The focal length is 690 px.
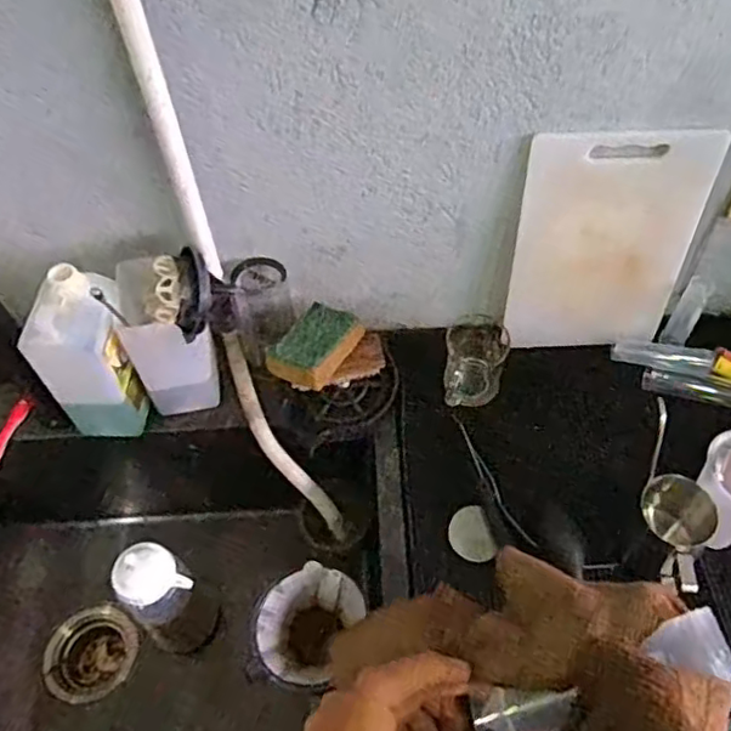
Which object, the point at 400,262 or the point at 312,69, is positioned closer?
the point at 312,69

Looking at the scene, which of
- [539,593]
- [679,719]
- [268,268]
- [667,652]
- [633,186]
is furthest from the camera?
[268,268]

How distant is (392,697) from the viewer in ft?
1.001

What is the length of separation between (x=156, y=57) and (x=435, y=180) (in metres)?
0.278

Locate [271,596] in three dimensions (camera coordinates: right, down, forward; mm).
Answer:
(-94, 235, 734)

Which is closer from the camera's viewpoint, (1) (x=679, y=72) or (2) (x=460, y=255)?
(1) (x=679, y=72)

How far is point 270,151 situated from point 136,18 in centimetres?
16.4

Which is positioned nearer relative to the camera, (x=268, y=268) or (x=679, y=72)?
(x=679, y=72)

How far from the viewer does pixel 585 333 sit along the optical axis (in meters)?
0.830

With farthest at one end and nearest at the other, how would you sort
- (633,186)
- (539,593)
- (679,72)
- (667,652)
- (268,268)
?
(268,268) > (633,186) > (679,72) > (539,593) > (667,652)

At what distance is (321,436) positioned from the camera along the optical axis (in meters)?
0.809

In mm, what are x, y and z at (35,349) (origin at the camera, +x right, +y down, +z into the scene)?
(-299, -17, 656)

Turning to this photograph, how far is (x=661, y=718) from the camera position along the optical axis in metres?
0.252

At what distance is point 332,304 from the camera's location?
33.10 inches

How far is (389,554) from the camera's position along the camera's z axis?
74.3 cm

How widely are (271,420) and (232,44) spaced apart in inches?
16.29

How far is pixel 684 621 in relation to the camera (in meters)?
0.300

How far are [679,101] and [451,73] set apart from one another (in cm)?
21.5

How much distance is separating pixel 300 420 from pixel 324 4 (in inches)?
17.59

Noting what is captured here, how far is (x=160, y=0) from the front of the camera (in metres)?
0.522

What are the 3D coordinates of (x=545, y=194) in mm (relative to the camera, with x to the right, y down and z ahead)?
(185, -175, 682)

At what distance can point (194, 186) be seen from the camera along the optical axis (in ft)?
2.153

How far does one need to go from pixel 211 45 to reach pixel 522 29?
0.254m
